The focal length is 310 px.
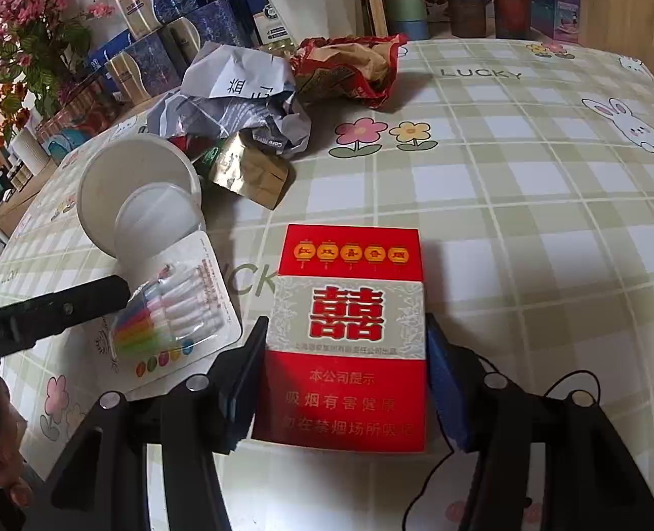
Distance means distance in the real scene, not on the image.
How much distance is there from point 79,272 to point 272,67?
24.7 cm

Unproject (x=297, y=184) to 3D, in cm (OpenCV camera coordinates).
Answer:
(-2.0, -5.4, 20.5)

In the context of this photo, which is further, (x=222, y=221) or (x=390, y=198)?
(x=222, y=221)

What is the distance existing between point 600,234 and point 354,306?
0.15m

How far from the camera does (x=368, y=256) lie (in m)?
0.12

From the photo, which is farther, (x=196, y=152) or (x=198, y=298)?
(x=196, y=152)

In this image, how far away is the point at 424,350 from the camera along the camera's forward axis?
10.0 centimetres

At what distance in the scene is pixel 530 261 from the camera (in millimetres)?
131

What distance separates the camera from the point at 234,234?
0.631 ft

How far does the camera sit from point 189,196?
17.5 cm

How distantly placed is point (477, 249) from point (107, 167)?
0.22 metres

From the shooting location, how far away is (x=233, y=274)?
0.17m

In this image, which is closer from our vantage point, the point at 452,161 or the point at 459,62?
the point at 452,161

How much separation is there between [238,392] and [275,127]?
171mm

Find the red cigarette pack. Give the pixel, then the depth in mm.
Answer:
(349,336), 103 mm

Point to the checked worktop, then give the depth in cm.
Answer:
[548, 205], 14.5 cm

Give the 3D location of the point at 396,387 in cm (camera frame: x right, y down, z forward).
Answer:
(2.2, 4.0, 9.4)

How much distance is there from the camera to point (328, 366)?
0.324 feet

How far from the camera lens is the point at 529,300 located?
121 millimetres
